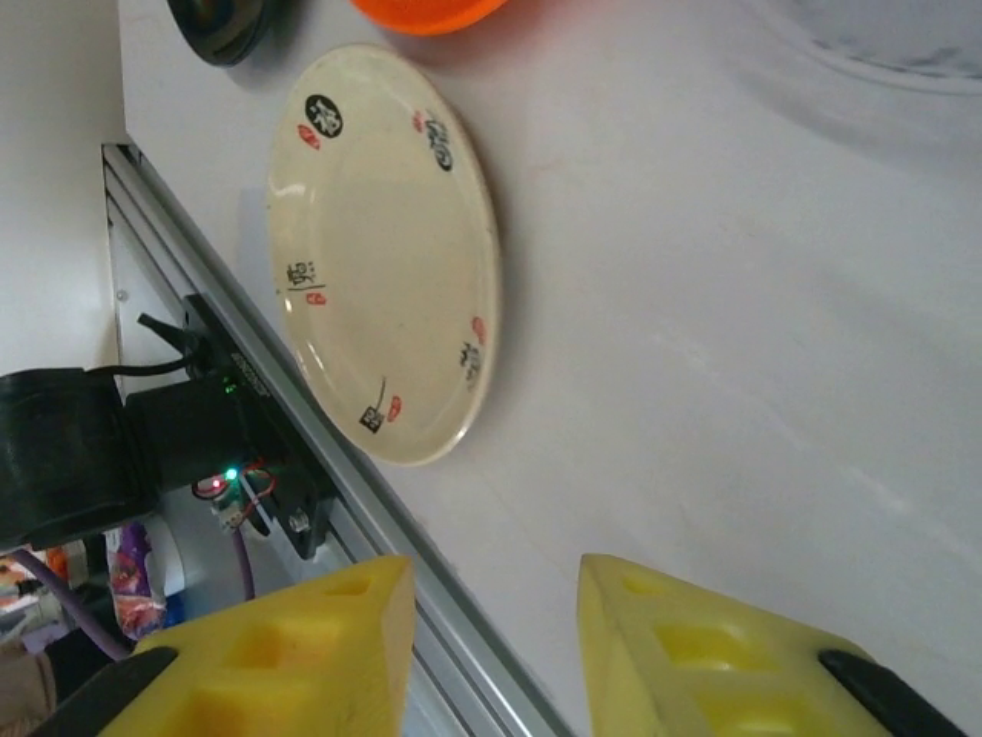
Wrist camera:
Question: camera to the cream plate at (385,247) distance pls
Answer: 237 millimetres

Question: How far does the cream plate sit to either side of the jaws?
Answer: 43 millimetres to the left

Question: Give the vertical distance between the gripper's pointing direction and the cream plate in the hand-mounted camera view.
Answer: 8 millimetres up

Question: How much distance separates the camera from the aluminium rail?
Answer: 295 millimetres

Question: How far should the hand move laterally to line up with the aluminium rail?
Answer: 64 millimetres to the left

